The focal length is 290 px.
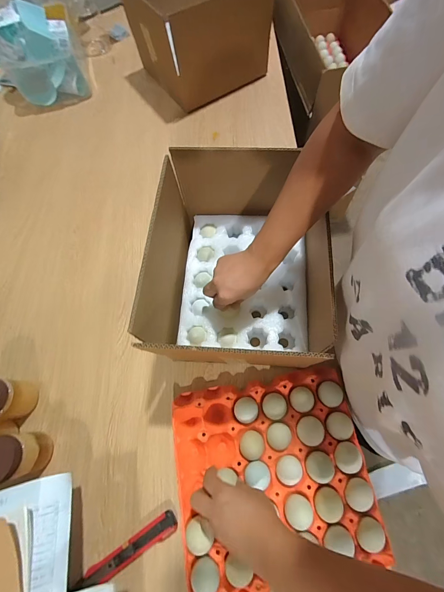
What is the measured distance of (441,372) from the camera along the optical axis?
185 mm

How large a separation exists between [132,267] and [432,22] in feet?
1.96

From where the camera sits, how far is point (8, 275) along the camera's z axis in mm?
652

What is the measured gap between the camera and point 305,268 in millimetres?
516

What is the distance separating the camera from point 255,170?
47.8cm

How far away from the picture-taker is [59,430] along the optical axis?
21.45 inches

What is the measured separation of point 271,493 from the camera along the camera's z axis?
17.50 inches

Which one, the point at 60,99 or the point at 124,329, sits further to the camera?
the point at 60,99

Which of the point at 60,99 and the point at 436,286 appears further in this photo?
the point at 60,99

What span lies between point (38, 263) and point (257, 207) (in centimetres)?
48.6

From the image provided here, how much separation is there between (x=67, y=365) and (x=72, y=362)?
10 millimetres

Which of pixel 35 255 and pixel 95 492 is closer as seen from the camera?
pixel 95 492

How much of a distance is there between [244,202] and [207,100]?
1.647 ft

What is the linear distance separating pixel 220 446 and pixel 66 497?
0.23 metres

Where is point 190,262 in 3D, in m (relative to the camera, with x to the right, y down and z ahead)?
(-0.055, -0.065, 0.552)

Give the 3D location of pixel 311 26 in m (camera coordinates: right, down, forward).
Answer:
(0.348, -1.038, 1.048)

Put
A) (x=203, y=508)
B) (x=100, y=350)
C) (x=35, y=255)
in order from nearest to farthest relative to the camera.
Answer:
(x=203, y=508) → (x=100, y=350) → (x=35, y=255)

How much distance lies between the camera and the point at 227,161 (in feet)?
1.53

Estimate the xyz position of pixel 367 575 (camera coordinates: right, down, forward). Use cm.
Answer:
(13.8, 25.9, 27.6)

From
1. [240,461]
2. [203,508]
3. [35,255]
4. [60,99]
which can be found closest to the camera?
[203,508]

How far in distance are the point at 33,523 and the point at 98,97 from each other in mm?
963

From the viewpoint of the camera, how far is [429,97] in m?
0.18

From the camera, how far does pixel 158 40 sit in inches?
27.89
